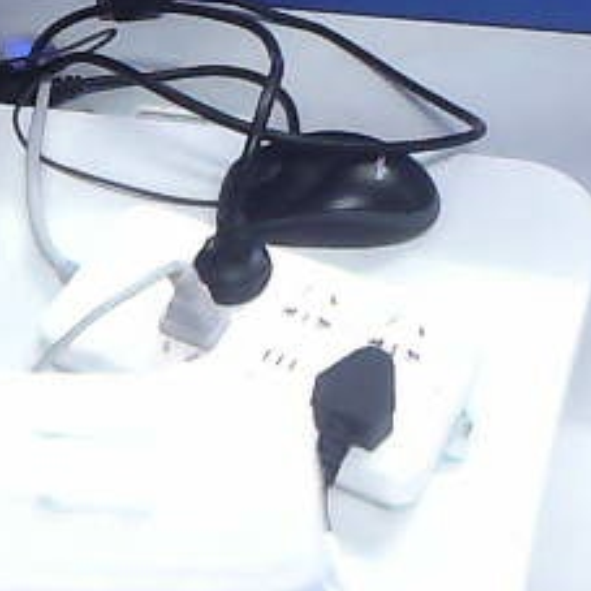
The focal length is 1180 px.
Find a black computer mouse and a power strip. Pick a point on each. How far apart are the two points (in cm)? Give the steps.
Black computer mouse: at (311, 196), depth ≈ 58.2 cm
Power strip: at (316, 308), depth ≈ 53.1 cm
Offset across the image ≈ 5.0 cm
Depth offset = 58.2 - 53.1 = 5.1 cm
Total distance = sqrt(offset across the image^2 + depth offset^2) = sqrt(5.0^2 + 5.1^2) = 7.1 cm
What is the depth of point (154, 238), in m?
0.57
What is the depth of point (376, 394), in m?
0.47
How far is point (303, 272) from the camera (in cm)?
54.7
